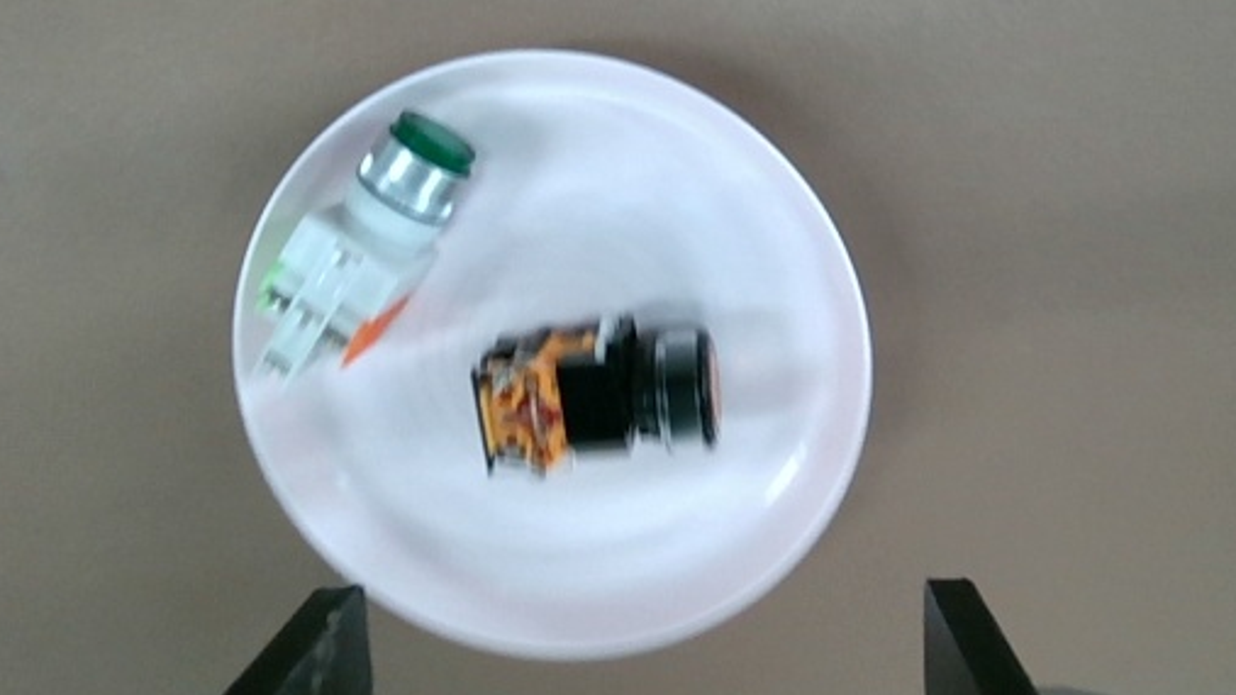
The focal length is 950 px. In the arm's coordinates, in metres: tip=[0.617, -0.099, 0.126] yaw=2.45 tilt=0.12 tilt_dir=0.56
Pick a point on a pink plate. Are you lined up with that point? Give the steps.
Pink plate: at (654, 193)
Where the gripper would land: (678, 386)
Gap right in the picture ≈ -0.007 m
Gap up in the picture ≈ 0.051 m
Picture right, in the arm's axes = (cos(yaw), sin(yaw)) = (cos(2.45), sin(2.45)) = (-0.770, 0.638)
Picture up, in the arm's axes = (-sin(yaw), cos(yaw)) = (-0.638, -0.770)
Move = gap right * picture right + gap up * picture up = -0.007 * (-0.770, 0.638) + 0.051 * (-0.638, -0.770) = (-0.027, -0.044) m
New position = tip + move = (0.617, -0.099) + (-0.027, -0.044) = (0.590, -0.143) m
Length of the move = sqrt((-0.027)^2 + (-0.044)^2) = 0.052 m
Lined up (within 0.02 m)? 0.052 >= 0.02, so no
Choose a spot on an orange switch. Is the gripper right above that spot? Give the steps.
Orange switch: at (596, 396)
Where the gripper would land: (678, 386)
Gap right in the picture ≈ -0.023 m
Gap up in the picture ≈ -0.002 m
Picture right, in the arm's axes = (cos(yaw), sin(yaw)) = (cos(2.45), sin(2.45)) = (-0.770, 0.638)
Picture up, in the arm's axes = (-sin(yaw), cos(yaw)) = (-0.638, -0.770)
Move = gap right * picture right + gap up * picture up = -0.023 * (-0.770, 0.638) + (-0.002) * (-0.638, -0.770) = (0.019, -0.013) m
New position = tip + move = (0.617, -0.099) + (0.019, -0.013) = (0.636, -0.112) m
Length of the move = sqrt(0.019^2 + (-0.013)^2) = 0.023 m
Lined up (within 0.02 m)? 0.023 >= 0.02, so no
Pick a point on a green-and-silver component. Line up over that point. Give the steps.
Green-and-silver component: at (364, 247)
Where the gripper would land: (678, 386)
Gap right in the picture ≈ -0.083 m
Gap up in the picture ≈ 0.040 m
Picture right, in the arm's axes = (cos(yaw), sin(yaw)) = (cos(2.45), sin(2.45)) = (-0.770, 0.638)
Picture up, in the arm's axes = (-sin(yaw), cos(yaw)) = (-0.638, -0.770)
Move = gap right * picture right + gap up * picture up = -0.083 * (-0.770, 0.638) + 0.040 * (-0.638, -0.770) = (0.038, -0.084) m
New position = tip + move = (0.617, -0.099) + (0.038, -0.084) = (0.655, -0.183) m
Length of the move = sqrt(0.038^2 + (-0.084)^2) = 0.092 m
Lined up before moving (within 0.02 m)? 0.092 >= 0.02, so no
